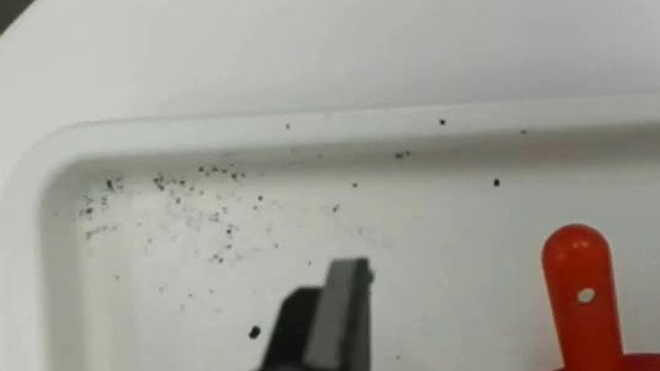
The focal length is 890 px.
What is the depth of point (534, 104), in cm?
29.1
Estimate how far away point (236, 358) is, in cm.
31.3
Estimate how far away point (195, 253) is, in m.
0.313
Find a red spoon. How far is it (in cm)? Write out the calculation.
Position in the image: (580, 276)
Opposite edges: (562, 357), (622, 349)
Span in the image = √((622 - 562)² + (357 - 349)²) = 61 px
Physical span ≈ 1.6 cm
Depth = focal length · physical span / span in the image = 890 · 1.6 / 61 = 23.3 cm
